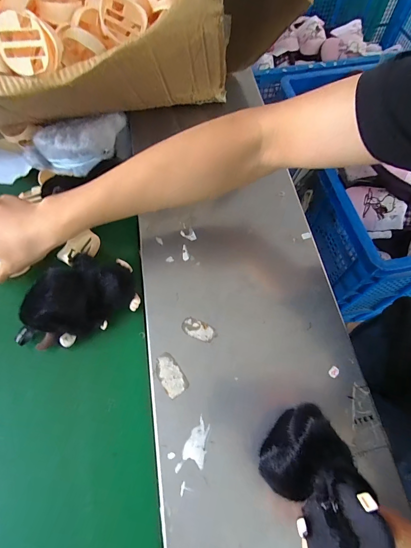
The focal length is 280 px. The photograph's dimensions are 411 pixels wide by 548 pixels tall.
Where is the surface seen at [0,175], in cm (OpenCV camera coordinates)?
(-33.0, -15.5, 47.4)

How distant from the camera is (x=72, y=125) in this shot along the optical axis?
0.48 m

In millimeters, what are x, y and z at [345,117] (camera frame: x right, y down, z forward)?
(115, -126, 235)

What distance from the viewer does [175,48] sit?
0.37 metres

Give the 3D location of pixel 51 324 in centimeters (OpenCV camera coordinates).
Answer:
(-17.8, 6.0, 32.4)

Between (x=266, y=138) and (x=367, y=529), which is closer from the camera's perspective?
(x=367, y=529)

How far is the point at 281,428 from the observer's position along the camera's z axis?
0.765 ft

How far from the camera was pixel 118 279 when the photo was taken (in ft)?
1.19

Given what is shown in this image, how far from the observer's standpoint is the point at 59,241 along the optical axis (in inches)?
13.01

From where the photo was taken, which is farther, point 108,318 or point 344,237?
point 344,237

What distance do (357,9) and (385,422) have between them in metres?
1.84

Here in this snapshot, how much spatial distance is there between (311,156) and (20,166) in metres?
0.45

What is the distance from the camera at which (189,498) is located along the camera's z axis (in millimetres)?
256

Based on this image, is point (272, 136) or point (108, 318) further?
point (108, 318)

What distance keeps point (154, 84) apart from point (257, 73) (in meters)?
0.61

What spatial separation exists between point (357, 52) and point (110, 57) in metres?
1.02

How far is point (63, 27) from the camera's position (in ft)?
1.24

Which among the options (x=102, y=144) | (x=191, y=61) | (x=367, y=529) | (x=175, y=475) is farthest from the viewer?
(x=102, y=144)

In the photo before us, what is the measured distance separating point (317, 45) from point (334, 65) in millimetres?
333

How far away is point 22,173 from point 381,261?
2.235 ft

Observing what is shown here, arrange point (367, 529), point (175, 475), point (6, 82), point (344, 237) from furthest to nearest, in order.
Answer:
point (344, 237) > point (6, 82) > point (175, 475) > point (367, 529)

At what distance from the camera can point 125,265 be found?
0.39 m

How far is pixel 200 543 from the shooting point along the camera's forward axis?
0.795 ft
